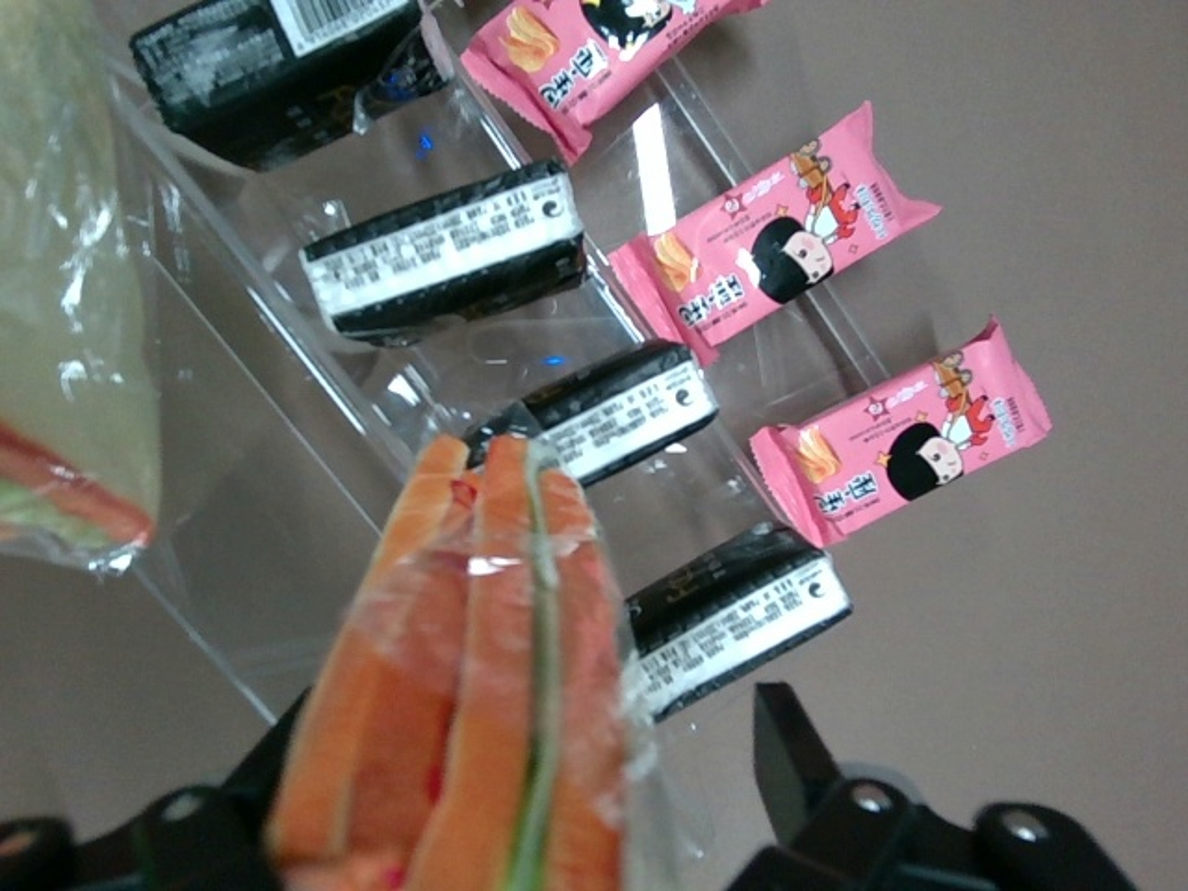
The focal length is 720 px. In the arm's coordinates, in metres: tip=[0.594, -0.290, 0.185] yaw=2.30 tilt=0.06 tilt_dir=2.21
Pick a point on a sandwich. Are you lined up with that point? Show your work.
Sandwich: pixel (474, 689)
Going straight down, the gripper lands at: (560, 504)
Gap right in the image ~ -0.012 m
Gap up in the image ~ 0.021 m (as if seen from straight overhead; perspective puts the point's pixel below the landing spot)
Image right, in the arm's axes = (cos(yaw), sin(yaw)) = (cos(2.30), sin(2.30)) = (-0.666, 0.746)
Image up, in the arm's axes = (-sin(yaw), cos(yaw)) = (-0.746, -0.666)
Move = gap right * image right + gap up * image up = -0.012 * (-0.666, 0.746) + 0.021 * (-0.746, -0.666) = (-0.008, -0.023) m
New position = tip + move = (0.594, -0.290) + (-0.008, -0.023) = (0.586, -0.313) m
Distance to move = sqrt((-0.008)**2 + (-0.023)**2) = 0.024 m
Lined up (within 0.02 m)? 0.024 >= 0.02, so no
